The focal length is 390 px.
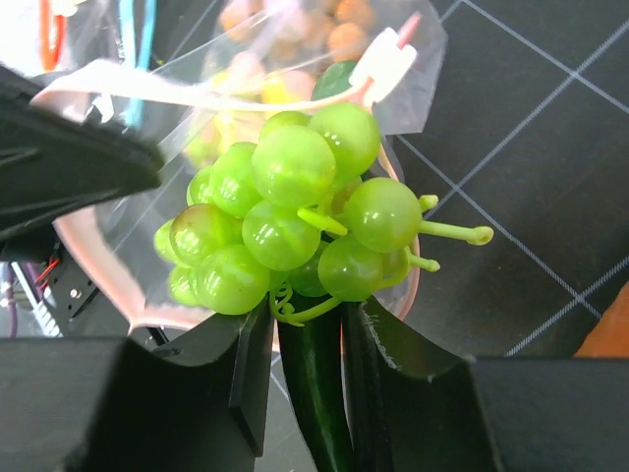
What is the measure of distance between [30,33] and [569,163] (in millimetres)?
480

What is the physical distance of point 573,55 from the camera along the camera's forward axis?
0.262 m

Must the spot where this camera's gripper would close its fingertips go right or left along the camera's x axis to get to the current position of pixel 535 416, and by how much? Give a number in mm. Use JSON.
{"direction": "right", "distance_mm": 20}

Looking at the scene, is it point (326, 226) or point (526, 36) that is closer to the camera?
point (326, 226)

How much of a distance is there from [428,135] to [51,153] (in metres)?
0.252

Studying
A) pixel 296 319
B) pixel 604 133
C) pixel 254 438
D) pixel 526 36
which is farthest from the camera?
pixel 526 36

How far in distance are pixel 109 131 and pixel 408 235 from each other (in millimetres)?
106

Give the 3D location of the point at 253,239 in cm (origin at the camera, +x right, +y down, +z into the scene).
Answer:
(-1.6, 0.1, 9.6)

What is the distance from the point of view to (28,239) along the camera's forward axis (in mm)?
396

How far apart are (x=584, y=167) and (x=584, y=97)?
0.158 ft

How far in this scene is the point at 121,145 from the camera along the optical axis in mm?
130

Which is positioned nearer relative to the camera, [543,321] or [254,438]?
[254,438]

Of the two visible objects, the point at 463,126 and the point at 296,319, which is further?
the point at 463,126

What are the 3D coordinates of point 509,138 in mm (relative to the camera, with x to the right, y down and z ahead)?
(139, -70, 274)

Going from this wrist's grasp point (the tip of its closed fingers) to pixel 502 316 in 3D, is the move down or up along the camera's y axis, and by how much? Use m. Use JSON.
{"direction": "down", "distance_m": 0.038}

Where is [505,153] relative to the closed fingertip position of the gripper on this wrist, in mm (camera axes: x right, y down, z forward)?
(139, -77, 125)

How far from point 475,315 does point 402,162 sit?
126 millimetres

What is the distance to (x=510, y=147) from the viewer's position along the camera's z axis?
0.897 ft

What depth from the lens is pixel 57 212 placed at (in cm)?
13.3

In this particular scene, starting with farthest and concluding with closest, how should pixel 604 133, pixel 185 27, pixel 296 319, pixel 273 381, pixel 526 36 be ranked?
pixel 185 27, pixel 273 381, pixel 526 36, pixel 604 133, pixel 296 319

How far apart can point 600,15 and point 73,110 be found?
321 mm

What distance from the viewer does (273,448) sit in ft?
1.077

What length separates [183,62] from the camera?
400mm

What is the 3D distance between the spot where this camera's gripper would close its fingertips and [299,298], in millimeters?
32

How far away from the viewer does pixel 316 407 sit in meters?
0.112

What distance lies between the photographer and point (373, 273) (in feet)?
0.336

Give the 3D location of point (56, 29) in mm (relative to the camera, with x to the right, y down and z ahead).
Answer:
(-245, -194, 360)
